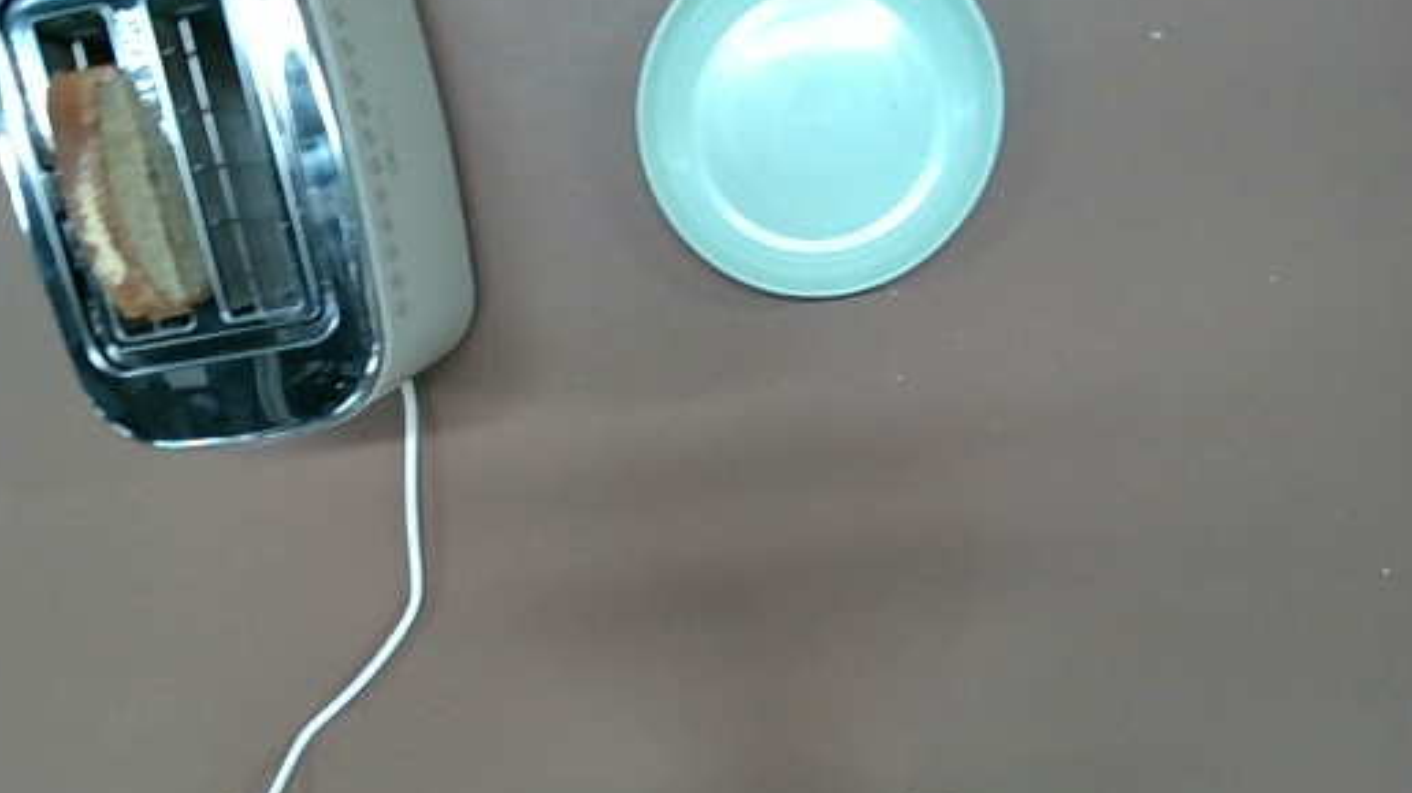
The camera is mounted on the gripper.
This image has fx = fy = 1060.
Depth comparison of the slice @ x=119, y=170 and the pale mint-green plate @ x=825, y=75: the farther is the pale mint-green plate.
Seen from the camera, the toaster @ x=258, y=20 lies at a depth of 437 millimeters.
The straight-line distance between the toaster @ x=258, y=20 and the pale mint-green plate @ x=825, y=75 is 299 millimeters.
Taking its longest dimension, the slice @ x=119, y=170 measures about 104 millimeters.
